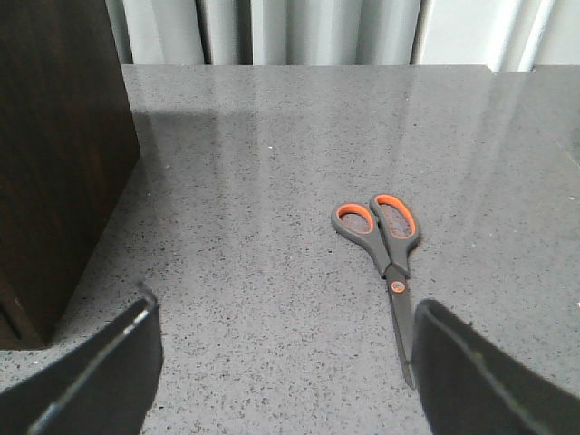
1. How far across, left or right, is the scissors from the jaws? In centimeters, please.
8.7 cm right
2. How much distance separates the camera from the scissors? In centimeters, please.
approximately 38.6 cm
